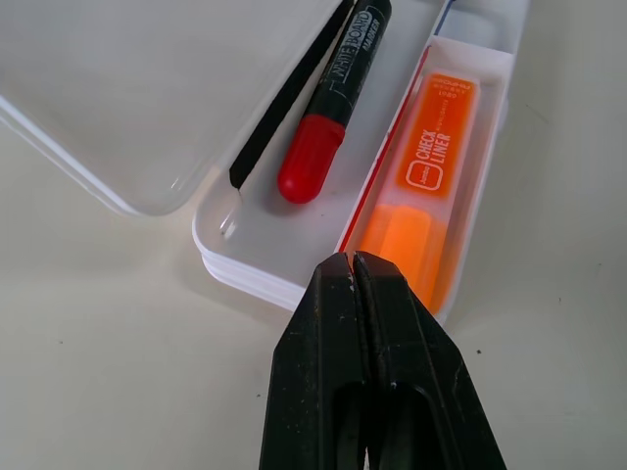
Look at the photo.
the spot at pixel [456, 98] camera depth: 16 centimeters
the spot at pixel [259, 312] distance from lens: 13 centimeters
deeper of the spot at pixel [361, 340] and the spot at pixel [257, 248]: the spot at pixel [257, 248]
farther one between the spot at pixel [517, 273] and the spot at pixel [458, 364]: the spot at pixel [517, 273]
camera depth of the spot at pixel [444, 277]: 13 centimeters
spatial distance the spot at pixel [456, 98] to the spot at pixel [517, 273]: 7 centimeters
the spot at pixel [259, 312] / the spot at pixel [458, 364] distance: 8 centimeters
